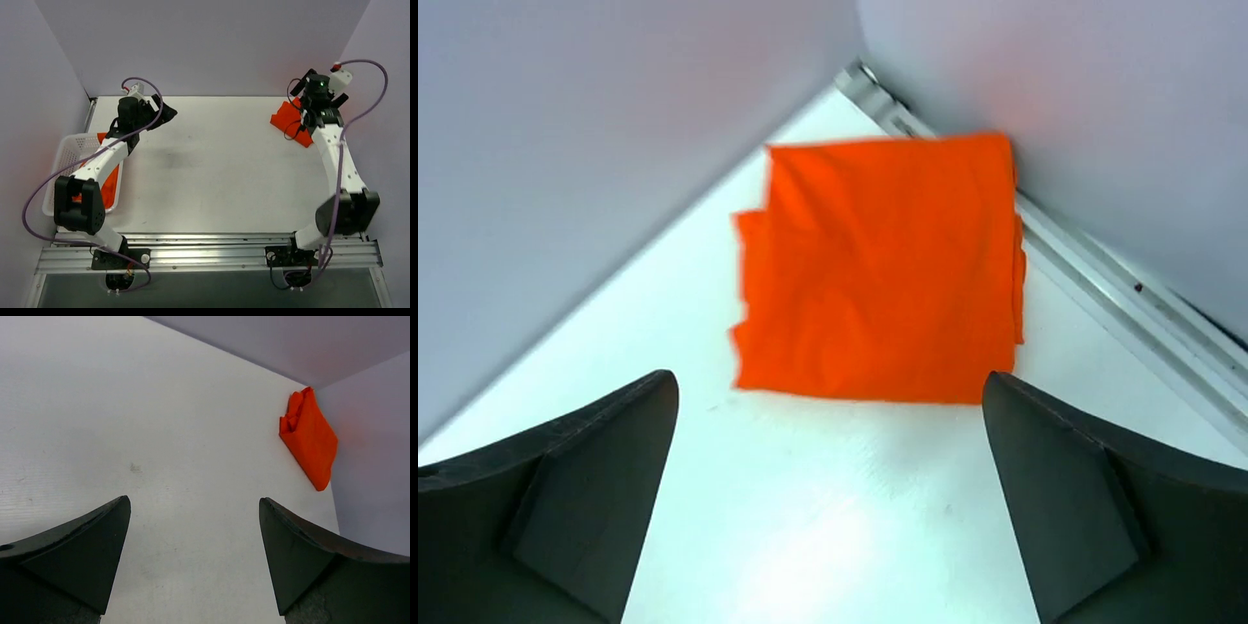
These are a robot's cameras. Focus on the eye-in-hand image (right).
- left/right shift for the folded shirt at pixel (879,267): right: 42 mm
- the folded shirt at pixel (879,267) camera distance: 411 mm
